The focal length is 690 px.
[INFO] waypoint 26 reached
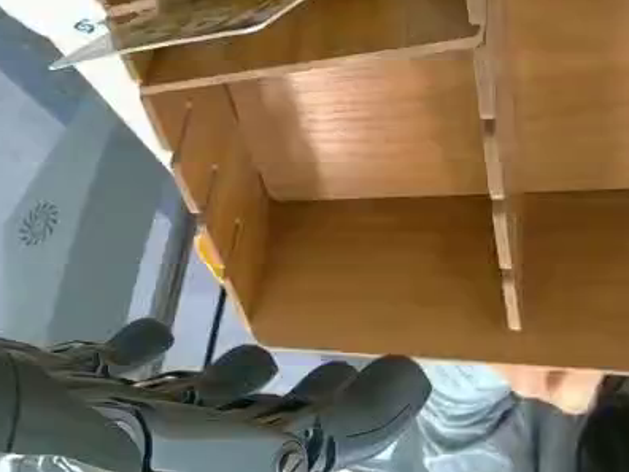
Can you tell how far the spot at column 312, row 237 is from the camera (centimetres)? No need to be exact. 28 centimetres
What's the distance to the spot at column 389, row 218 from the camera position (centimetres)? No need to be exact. 27 centimetres
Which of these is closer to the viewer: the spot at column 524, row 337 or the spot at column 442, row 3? the spot at column 442, row 3
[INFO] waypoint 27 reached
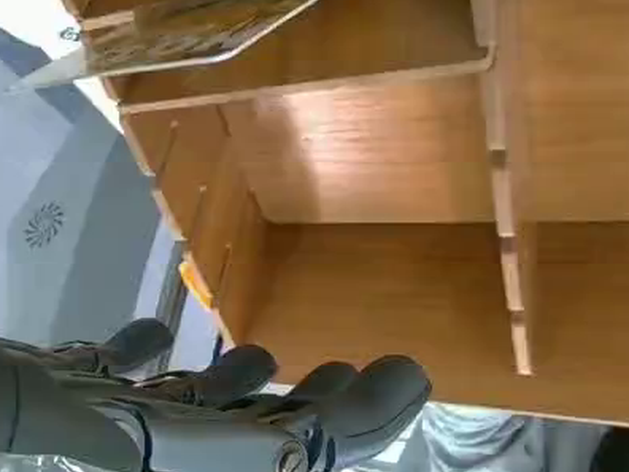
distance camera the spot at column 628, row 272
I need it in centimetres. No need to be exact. 22 centimetres
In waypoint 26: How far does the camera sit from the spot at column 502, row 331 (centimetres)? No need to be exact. 24 centimetres
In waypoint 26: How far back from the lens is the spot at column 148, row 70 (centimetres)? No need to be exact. 21 centimetres
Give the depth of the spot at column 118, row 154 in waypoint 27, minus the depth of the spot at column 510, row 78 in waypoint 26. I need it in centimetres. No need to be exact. 105 centimetres
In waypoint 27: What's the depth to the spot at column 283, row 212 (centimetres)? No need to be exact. 27 centimetres
